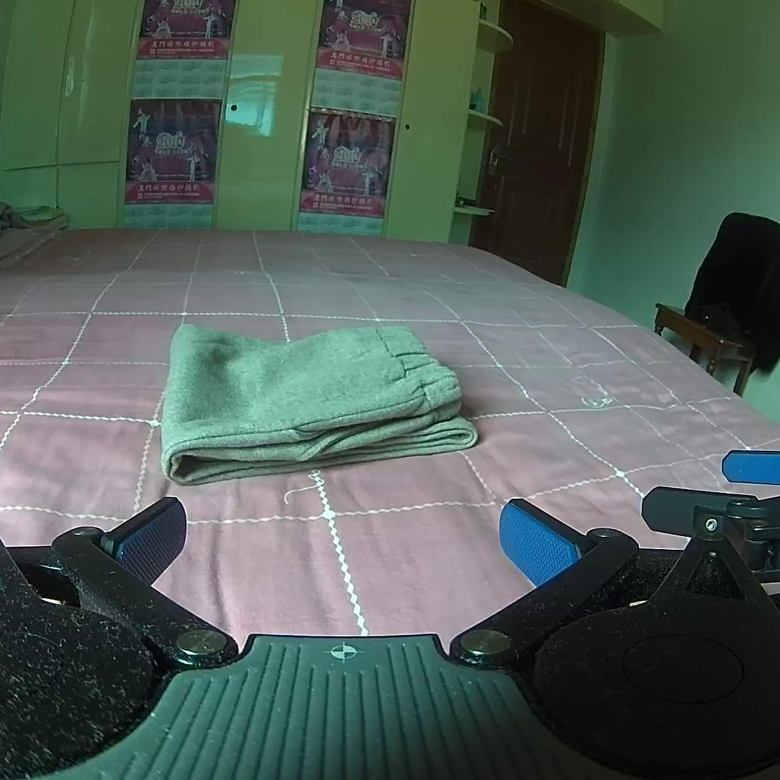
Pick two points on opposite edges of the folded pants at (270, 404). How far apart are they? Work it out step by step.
Physical size ~ 30.6 cm
Opposite edges: (163, 404), (461, 404)
Size in pixels = 461 - 163 = 298 px
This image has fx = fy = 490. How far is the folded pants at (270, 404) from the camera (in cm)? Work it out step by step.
Depth = focal length * physical size / size in pixels = 490 * 30.6 / 298 = 50.3 cm
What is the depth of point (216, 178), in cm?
193.6
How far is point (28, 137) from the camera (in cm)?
159.4
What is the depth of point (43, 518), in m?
0.32
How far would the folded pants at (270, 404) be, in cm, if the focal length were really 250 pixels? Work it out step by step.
Depth = focal length * physical size / size in pixels = 250 * 30.6 / 298 = 25.7 cm
